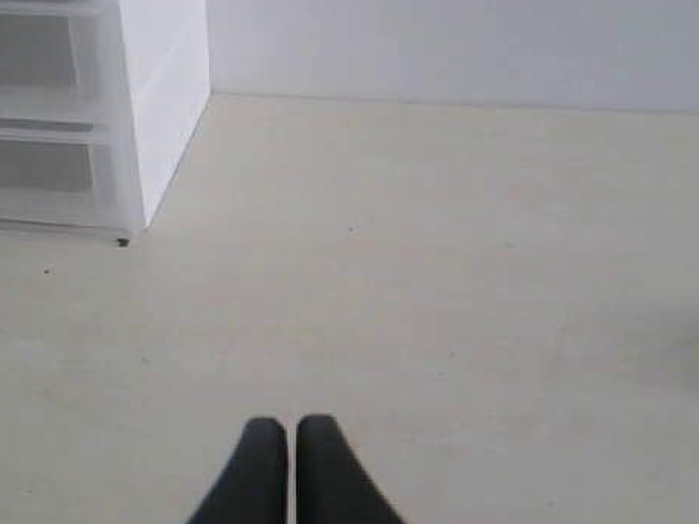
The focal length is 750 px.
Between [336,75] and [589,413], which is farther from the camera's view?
[336,75]

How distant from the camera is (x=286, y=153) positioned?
58.9 centimetres

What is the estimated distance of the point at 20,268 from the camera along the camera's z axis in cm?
44.6

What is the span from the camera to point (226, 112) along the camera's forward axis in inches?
25.52

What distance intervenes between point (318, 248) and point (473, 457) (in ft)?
0.598

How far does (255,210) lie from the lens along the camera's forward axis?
0.516 metres

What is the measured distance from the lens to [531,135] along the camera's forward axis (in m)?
0.637

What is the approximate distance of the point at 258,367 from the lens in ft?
1.271

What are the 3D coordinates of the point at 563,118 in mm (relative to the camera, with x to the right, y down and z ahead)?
(184, -124, 669)

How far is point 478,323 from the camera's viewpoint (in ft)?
1.408

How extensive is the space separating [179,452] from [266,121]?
1.186ft

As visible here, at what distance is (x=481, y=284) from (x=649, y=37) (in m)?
0.309

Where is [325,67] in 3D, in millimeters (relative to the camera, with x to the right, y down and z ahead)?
(-21, -169, 660)

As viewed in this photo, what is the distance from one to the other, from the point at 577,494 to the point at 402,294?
0.154m

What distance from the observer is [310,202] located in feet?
1.738

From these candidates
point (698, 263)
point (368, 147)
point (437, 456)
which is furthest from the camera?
point (368, 147)

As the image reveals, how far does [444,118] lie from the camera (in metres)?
0.658

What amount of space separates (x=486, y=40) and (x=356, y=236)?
0.809 feet

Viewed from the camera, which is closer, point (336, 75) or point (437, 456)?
point (437, 456)

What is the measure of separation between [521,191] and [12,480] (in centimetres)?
38.9

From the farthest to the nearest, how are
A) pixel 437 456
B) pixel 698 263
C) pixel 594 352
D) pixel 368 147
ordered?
pixel 368 147
pixel 698 263
pixel 594 352
pixel 437 456

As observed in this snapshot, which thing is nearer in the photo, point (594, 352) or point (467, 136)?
point (594, 352)

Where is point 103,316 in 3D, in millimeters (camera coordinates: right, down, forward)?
(-138, 31, 414)
